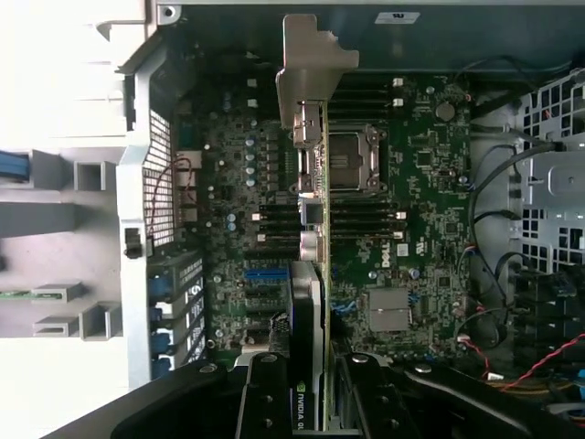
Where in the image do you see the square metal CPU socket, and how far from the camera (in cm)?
(352, 155), 37.6 cm

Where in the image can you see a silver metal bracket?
(311, 83)

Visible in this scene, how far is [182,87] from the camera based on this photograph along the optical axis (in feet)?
1.014

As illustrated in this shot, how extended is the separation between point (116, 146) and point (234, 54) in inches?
6.56

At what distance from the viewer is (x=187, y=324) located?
312 millimetres

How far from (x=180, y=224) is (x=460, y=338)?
1.048ft

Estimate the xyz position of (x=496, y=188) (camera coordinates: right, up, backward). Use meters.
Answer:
(0.228, 0.039, -0.397)

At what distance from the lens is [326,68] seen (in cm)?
12.3

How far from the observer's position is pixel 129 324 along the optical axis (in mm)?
230

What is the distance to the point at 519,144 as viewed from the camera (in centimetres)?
39.4

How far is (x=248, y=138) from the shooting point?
1.227 feet

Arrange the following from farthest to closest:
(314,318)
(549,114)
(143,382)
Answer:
(549,114) > (143,382) > (314,318)

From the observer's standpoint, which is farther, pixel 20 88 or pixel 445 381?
pixel 20 88

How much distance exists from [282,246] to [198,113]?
163 millimetres

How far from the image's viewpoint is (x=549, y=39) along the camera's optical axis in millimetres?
302

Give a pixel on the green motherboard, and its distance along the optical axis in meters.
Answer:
(420,183), 0.383 meters

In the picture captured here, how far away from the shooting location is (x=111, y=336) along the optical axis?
1.171 feet

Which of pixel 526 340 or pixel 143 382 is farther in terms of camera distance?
pixel 526 340

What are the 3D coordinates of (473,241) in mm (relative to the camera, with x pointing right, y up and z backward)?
(195, -19, -383)

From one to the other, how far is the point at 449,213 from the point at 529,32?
0.175 metres
